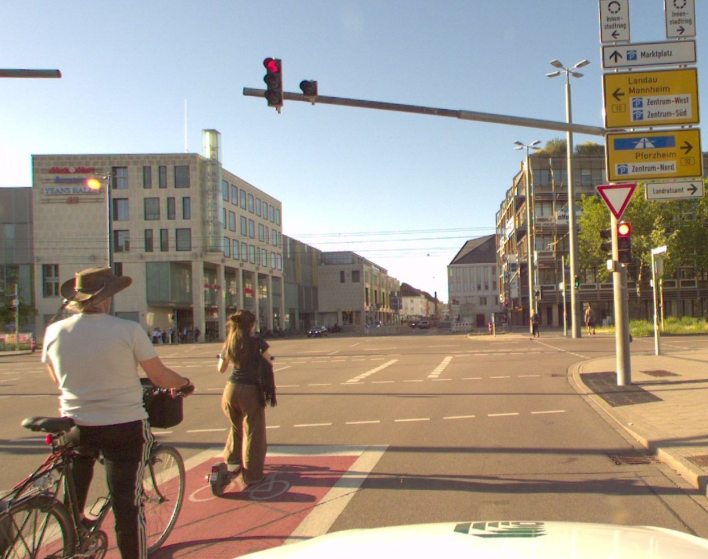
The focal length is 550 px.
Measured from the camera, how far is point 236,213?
257ft

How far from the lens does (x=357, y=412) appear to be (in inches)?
350

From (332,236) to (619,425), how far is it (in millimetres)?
29544

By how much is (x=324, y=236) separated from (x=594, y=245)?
113ft

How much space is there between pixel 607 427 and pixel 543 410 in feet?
4.70

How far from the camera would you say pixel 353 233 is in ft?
115

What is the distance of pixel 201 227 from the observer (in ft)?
228

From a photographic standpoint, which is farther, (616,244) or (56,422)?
(616,244)

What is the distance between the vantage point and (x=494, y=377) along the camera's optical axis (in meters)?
12.5

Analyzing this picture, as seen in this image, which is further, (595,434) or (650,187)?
(650,187)

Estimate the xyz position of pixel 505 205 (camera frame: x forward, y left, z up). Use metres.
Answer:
(74.84, -21.31, 10.34)

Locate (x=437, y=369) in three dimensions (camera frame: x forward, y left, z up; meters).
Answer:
(15.26, -2.41, -2.48)

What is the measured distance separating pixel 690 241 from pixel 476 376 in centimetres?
5233

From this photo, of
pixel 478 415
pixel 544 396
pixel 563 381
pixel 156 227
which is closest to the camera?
pixel 478 415

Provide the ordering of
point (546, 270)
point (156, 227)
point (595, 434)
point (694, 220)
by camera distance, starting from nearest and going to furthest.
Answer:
1. point (595, 434)
2. point (694, 220)
3. point (546, 270)
4. point (156, 227)

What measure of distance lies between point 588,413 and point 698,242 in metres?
54.6

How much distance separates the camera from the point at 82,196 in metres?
70.6

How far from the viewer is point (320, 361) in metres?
20.2

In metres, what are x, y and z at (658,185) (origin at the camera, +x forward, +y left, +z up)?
(10.01, -6.03, 1.90)

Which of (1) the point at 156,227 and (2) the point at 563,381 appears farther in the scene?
(1) the point at 156,227

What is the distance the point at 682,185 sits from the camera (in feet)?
32.4

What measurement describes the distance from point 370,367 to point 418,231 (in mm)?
18437

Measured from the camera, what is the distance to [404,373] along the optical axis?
14683 mm
